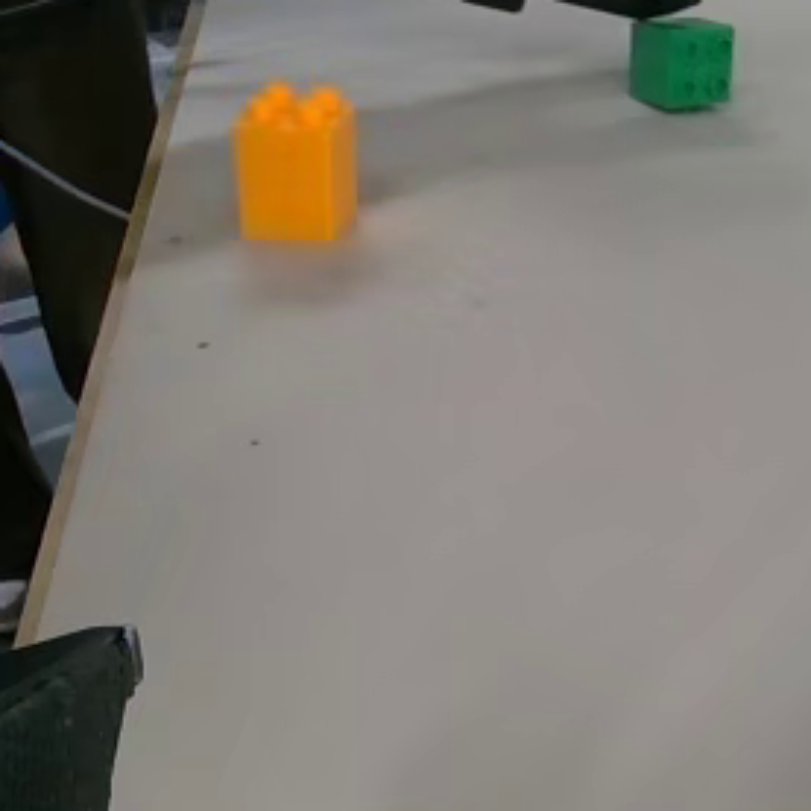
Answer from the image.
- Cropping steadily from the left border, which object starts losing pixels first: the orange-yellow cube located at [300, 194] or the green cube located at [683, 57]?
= the orange-yellow cube
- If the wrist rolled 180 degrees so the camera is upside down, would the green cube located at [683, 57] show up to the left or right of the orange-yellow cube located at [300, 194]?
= left
